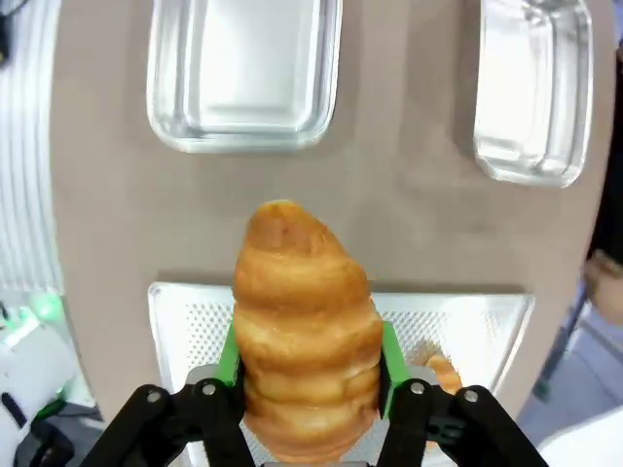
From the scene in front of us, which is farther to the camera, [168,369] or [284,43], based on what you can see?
[168,369]

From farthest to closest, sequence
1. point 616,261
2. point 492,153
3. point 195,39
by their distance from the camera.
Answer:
point 616,261 → point 492,153 → point 195,39

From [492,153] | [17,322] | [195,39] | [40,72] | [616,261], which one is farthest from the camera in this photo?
[17,322]

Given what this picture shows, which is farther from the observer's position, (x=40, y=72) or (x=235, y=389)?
(x=40, y=72)

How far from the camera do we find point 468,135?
284mm

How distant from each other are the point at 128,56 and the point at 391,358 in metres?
0.299

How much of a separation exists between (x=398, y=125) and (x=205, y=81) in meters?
0.164

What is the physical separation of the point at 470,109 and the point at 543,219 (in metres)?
0.159

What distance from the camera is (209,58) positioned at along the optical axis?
0.822ft

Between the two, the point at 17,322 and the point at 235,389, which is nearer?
the point at 235,389

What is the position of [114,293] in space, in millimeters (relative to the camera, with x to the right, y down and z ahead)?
(-200, 54, 316)

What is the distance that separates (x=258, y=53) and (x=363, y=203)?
15.4cm

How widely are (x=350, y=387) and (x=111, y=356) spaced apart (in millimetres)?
347

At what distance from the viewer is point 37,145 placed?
0.378 meters

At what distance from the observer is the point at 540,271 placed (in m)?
0.342

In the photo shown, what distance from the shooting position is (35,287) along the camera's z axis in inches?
17.72

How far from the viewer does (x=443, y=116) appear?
0.280 m

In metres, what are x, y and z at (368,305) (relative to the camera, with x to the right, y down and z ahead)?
(0.019, 0.022, 0.116)

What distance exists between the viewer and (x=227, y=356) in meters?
0.114

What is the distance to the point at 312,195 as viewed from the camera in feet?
0.975

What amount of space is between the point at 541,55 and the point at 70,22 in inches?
17.72

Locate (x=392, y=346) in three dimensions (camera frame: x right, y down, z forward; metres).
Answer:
(0.029, 0.038, 0.119)

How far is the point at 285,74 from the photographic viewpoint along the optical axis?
10.23 inches
